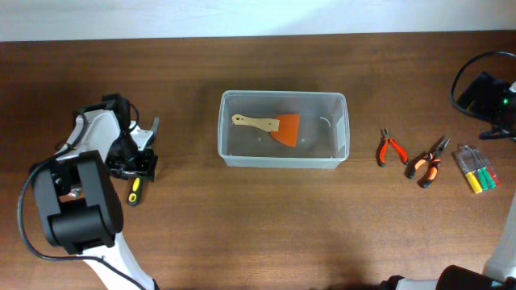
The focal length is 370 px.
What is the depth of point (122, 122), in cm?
71.7
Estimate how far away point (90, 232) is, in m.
0.51
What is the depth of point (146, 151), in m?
0.86
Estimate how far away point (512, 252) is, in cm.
40.2
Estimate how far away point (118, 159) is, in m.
0.80
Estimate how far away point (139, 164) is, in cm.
84.0
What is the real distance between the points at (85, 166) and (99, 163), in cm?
1.9
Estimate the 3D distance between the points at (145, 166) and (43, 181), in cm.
34.2
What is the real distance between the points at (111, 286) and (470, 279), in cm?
52.4
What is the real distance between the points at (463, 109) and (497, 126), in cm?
5.9
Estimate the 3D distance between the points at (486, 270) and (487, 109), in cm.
28.4
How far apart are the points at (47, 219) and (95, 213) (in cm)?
6.3
